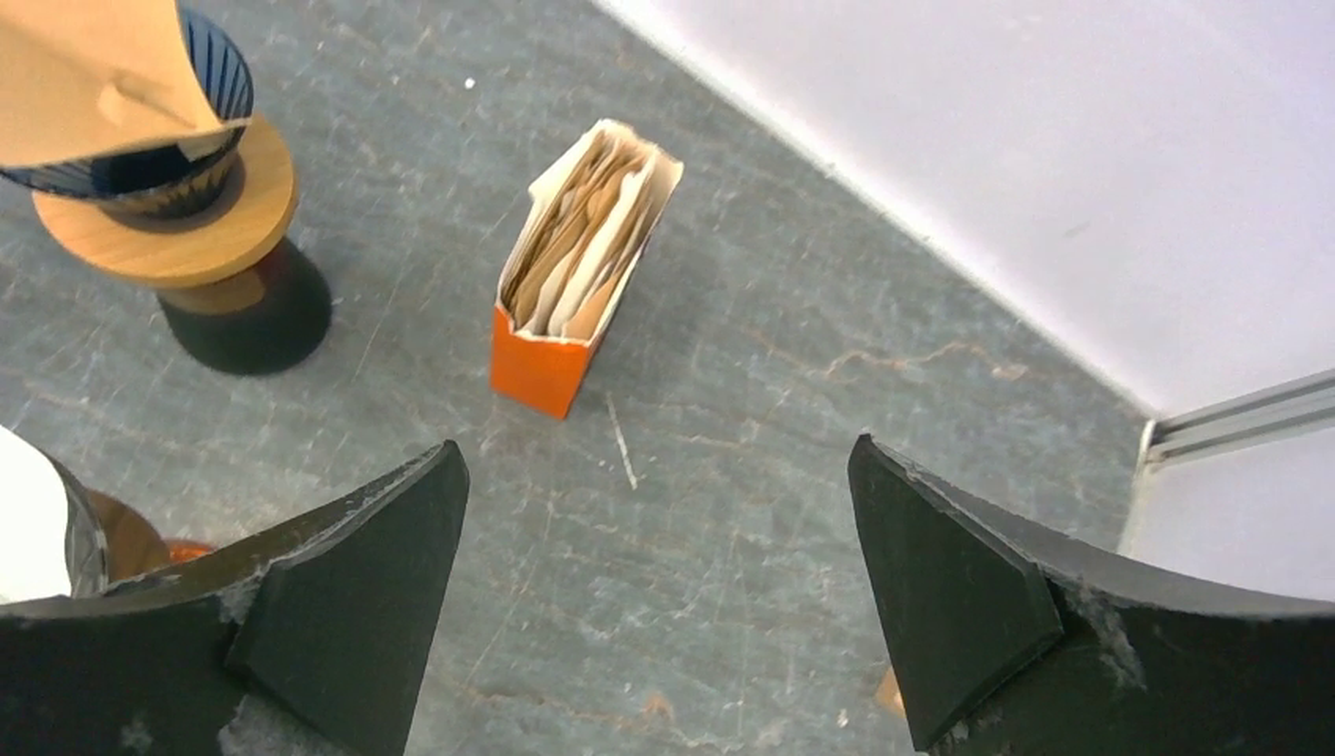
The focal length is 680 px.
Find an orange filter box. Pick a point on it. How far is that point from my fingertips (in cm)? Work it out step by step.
Where the fingertips would meet: pixel (656, 457), depth ≈ 15.0 cm
Orange filter box: pixel (600, 196), depth ≈ 37.8 cm
Forward = object depth - fingertip depth = 37.8 - 15.0 = 22.8 cm
Right of the fingertips ≈ -3.4 cm
Down from the fingertips ≈ -11.9 cm
Total distance = √(forward² + right² + down²) = √(22.8² + (-3.4)² + (-11.9)²) = 25.9 cm
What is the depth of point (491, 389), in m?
0.454
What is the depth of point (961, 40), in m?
0.482
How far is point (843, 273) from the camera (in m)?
0.564
